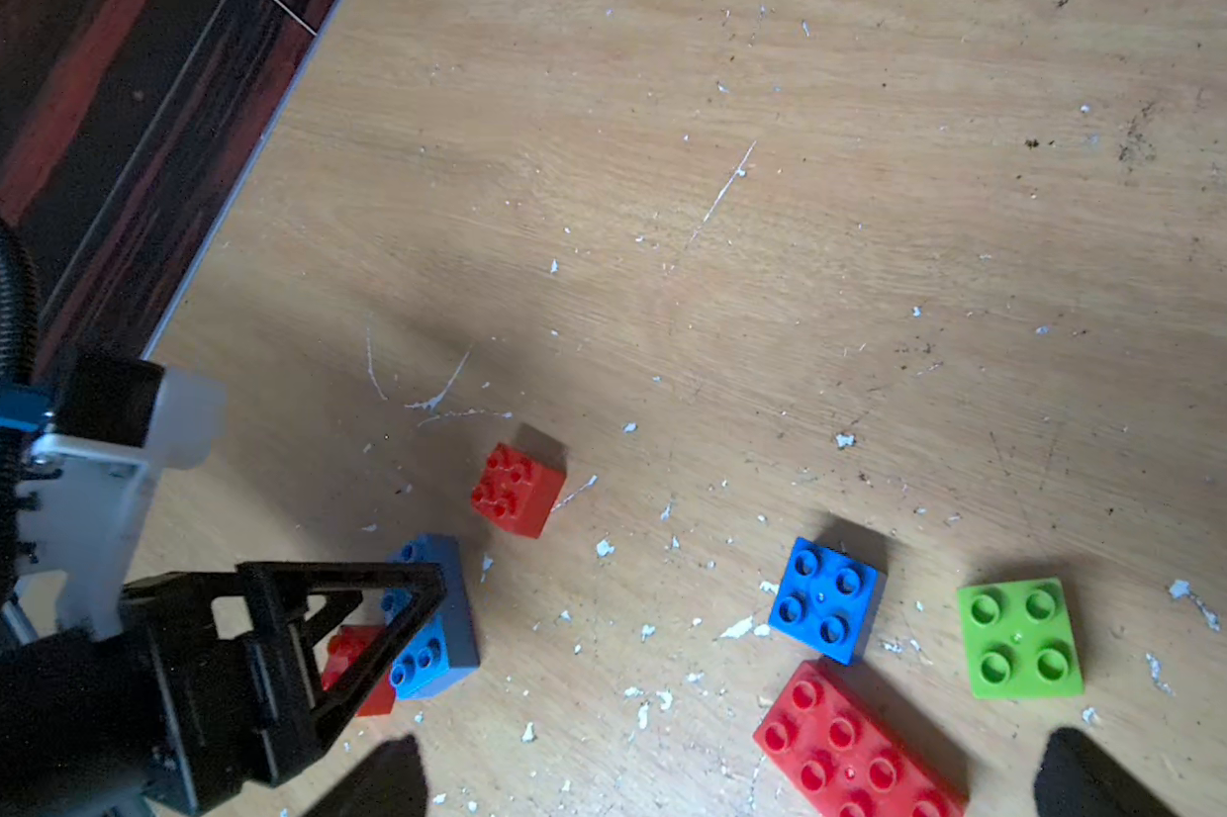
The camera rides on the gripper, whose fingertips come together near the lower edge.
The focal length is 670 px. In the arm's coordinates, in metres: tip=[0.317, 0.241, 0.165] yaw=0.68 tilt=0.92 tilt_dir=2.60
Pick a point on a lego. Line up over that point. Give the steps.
Lego: pixel (896, 811)
Going straight down, the gripper lands at: (895, 721)
Offset right in the picture ≈ 0.000 m
Offset up in the picture ≈ -0.023 m
Picture right, in the arm's axes = (cos(yaw), sin(yaw)) = (cos(0.68), sin(0.68)) = (0.778, 0.629)
Picture up, in the arm's axes = (-sin(yaw), cos(yaw)) = (-0.629, 0.778)
Move = offset right · picture right + offset up · picture up = 0.000 · (0.778, 0.629) + (-0.023) · (-0.629, 0.778) = (0.014, -0.018) m
Target = tip + move = (0.317, 0.241) + (0.014, -0.018) = (0.331, 0.223) m
Length of the move = √(0.014² + (-0.018)²) = 0.023 m
Lined up before the move (within 0.02 m)? 0.023 ≥ 0.02, so no
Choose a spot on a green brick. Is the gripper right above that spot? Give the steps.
Green brick: pixel (1021, 655)
Going straight down, the gripper lands at: (895, 721)
Offset right in the picture ≈ 0.041 m
Offset up in the picture ≈ 0.019 m
Picture right, in the arm's axes = (cos(yaw), sin(yaw)) = (cos(0.68), sin(0.68)) = (0.778, 0.629)
Picture up, in the arm's axes = (-sin(yaw), cos(yaw)) = (-0.629, 0.778)
Move = offset right · picture right + offset up · picture up = 0.041 · (0.778, 0.629) + 0.019 · (-0.629, 0.778) = (0.020, 0.041) m
Target = tip + move = (0.317, 0.241) + (0.020, 0.041) = (0.337, 0.282) m
Length of the move = √(0.020² + 0.041²) = 0.046 m
Lined up (within 0.02 m)? 0.046 ≥ 0.02, so no
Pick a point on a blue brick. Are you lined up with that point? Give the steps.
Blue brick: pixel (830, 589)
Going straight down, the gripper lands at: (895, 721)
Offset right in the picture ≈ -0.016 m
Offset up in the picture ≈ 0.040 m
Picture right, in the arm's axes = (cos(yaw), sin(yaw)) = (cos(0.68), sin(0.68)) = (0.778, 0.629)
Picture up, in the arm's axes = (-sin(yaw), cos(yaw)) = (-0.629, 0.778)
Move = offset right · picture right + offset up · picture up = -0.016 · (0.778, 0.629) + 0.040 · (-0.629, 0.778) = (-0.038, 0.021) m
Target = tip + move = (0.317, 0.241) + (-0.038, 0.021) = (0.279, 0.262) m
Length of the move = √((-0.038)² + 0.021²) = 0.043 m
Lined up (within 0.02 m)? 0.043 ≥ 0.02, so no
